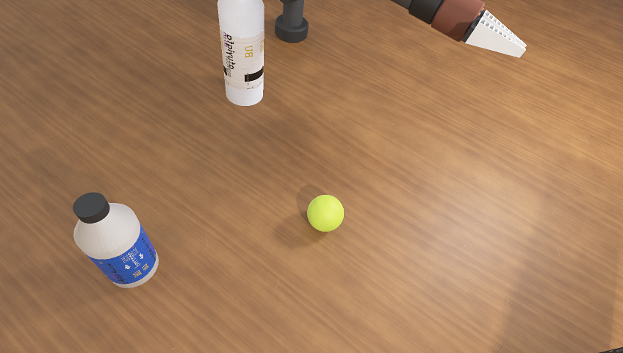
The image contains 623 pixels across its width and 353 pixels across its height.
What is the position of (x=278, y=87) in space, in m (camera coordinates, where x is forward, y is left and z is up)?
(0.738, 0.072, 0.191)

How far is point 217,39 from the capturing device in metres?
0.82

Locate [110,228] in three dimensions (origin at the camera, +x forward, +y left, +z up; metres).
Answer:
(0.366, 0.215, -0.055)

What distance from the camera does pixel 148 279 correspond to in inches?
18.26

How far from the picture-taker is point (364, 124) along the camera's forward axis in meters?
0.70

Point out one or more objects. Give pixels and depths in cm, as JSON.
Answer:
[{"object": "bottle", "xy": [114, 240], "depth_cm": 37.1}, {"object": "ball", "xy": [325, 212], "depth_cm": 50.1}]

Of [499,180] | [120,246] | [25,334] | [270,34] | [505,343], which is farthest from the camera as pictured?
[270,34]

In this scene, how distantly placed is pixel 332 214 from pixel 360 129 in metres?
0.25

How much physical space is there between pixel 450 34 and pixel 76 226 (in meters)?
0.54

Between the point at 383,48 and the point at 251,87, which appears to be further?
the point at 383,48

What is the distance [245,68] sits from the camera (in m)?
0.62

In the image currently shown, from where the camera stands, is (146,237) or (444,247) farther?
(444,247)

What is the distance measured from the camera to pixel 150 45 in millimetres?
770

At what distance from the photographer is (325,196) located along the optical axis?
51.8 cm

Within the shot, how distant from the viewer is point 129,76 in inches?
27.66

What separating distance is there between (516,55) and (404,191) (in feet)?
0.87

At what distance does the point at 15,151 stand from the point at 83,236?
0.33 metres

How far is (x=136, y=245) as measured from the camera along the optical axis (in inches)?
15.79
